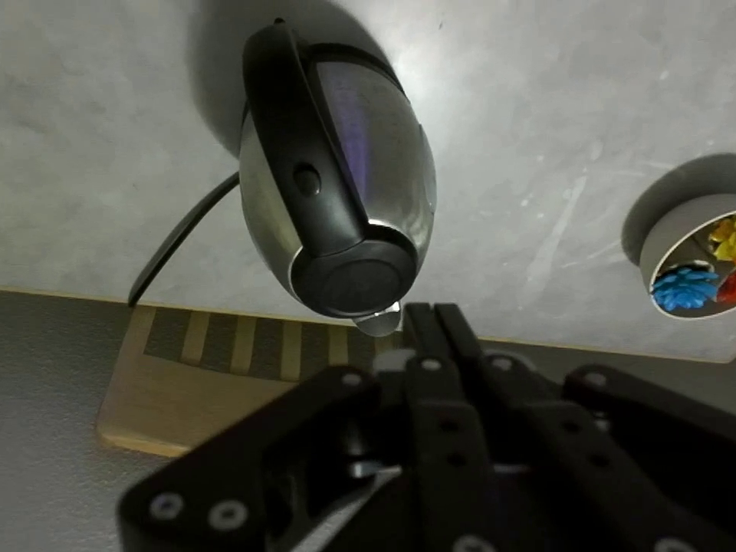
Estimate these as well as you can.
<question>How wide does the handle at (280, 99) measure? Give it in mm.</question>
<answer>Approx. 36 millimeters.</answer>
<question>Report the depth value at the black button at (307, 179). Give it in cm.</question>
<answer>Approx. 31.5 centimeters.</answer>
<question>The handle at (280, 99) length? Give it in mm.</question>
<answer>Approx. 138 millimeters.</answer>
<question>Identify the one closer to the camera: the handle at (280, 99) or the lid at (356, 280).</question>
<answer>The handle.</answer>
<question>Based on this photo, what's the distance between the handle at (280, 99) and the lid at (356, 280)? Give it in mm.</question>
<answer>Approx. 120 millimeters.</answer>
